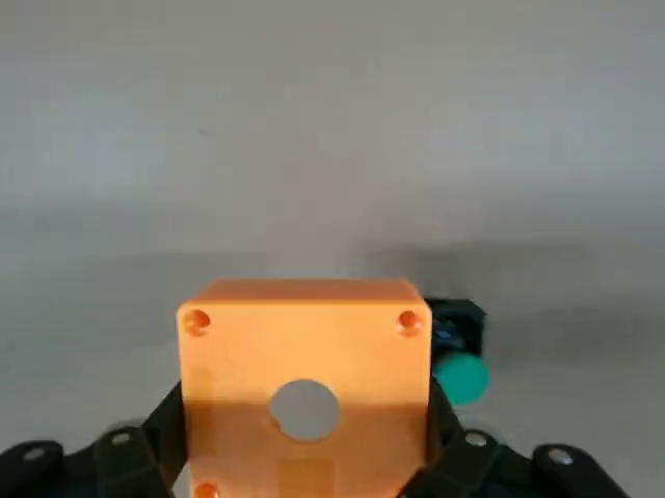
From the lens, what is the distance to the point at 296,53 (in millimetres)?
302

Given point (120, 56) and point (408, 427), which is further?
point (120, 56)

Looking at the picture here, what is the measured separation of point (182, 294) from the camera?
1.093ft

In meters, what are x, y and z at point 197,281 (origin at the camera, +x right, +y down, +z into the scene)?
(-0.112, 0.022, 0.332)

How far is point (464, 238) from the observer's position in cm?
33.7

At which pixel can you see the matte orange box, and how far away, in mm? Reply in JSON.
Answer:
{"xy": [307, 358], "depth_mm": 121}

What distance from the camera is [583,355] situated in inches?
14.28

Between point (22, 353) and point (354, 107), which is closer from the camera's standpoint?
point (354, 107)

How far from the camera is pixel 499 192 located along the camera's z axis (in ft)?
1.08

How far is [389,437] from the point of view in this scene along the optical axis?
12.3 centimetres

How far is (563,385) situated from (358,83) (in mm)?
322

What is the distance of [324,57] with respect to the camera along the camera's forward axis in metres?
0.30

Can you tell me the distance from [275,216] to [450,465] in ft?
0.85

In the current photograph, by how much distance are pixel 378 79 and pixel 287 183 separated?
0.11 metres

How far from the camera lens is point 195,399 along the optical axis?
0.401ft

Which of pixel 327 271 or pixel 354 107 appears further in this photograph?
pixel 327 271

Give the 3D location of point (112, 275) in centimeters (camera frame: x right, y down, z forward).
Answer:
(-18.1, 1.7, 32.7)

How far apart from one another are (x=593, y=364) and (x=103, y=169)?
452 millimetres
